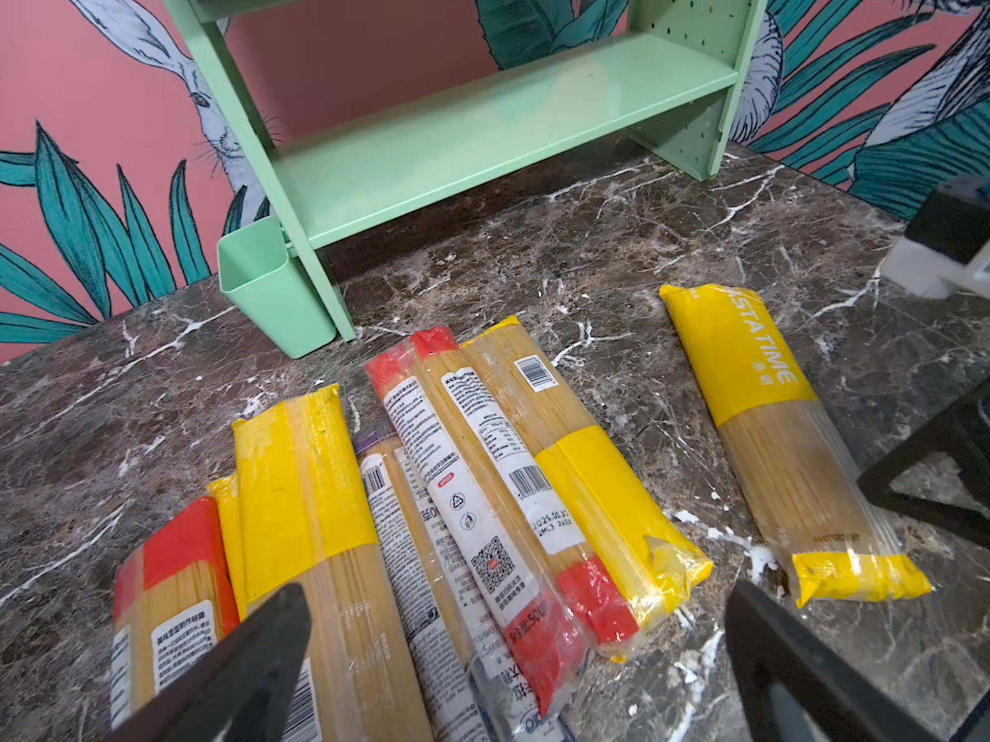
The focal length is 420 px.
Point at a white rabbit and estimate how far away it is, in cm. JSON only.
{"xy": [130, 27], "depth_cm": 42.1}
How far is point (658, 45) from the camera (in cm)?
53.2
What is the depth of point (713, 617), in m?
0.274
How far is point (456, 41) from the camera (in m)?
0.584
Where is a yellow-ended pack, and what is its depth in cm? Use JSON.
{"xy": [832, 541], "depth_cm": 26.3}
